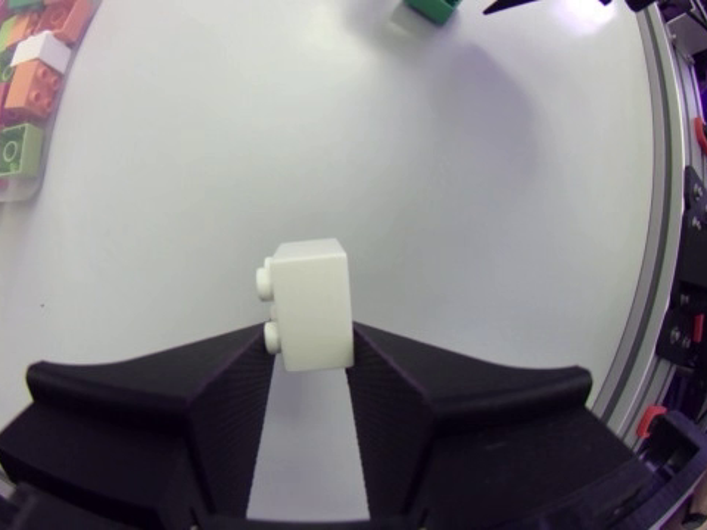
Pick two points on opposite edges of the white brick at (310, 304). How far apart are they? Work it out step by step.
Actual size ≈ 2.4 cm
Edges: (270, 308), (351, 302)
Apparent size = √((351 - 270)² + (308 - 302)²) = 81 px
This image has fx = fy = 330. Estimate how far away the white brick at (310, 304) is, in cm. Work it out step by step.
Distance from the camera = focal length × actual size / apparent size = 330 × 2.4 / 81 = 9.8 cm
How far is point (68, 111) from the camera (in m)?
0.164
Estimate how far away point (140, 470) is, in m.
0.031
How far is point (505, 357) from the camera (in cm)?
17.0
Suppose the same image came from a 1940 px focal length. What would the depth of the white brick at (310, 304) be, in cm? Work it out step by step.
Distance from the camera = focal length × actual size / apparent size = 1940 × 2.4 / 81 = 57.5 cm
